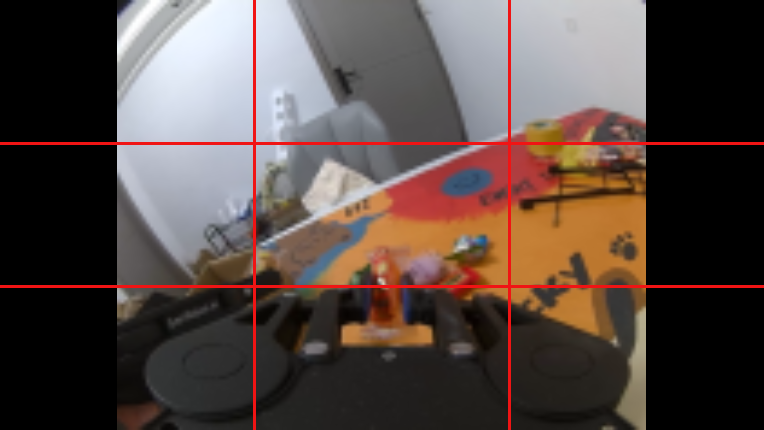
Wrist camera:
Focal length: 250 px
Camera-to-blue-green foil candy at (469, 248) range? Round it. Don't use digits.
Twenty-five centimetres
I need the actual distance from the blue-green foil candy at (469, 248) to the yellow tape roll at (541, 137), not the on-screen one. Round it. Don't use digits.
Twenty-nine centimetres
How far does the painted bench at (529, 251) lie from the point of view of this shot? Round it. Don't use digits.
Twenty-six centimetres
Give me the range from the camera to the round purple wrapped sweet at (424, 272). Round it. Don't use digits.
Twenty-six centimetres
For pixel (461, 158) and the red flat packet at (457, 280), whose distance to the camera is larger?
Pixel (461, 158)
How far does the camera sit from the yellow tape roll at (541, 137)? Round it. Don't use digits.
Thirty-seven centimetres
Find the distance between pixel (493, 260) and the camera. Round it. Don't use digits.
Twenty-seven centimetres
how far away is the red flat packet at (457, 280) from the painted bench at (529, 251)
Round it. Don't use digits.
Ten centimetres
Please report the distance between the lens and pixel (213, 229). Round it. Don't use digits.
Two hundred two centimetres
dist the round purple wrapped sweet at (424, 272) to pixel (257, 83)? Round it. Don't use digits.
One hundred ninety-five centimetres
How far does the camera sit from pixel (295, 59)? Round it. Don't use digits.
One hundred forty-seven centimetres
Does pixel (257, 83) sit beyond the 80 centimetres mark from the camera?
Yes
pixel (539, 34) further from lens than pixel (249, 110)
No
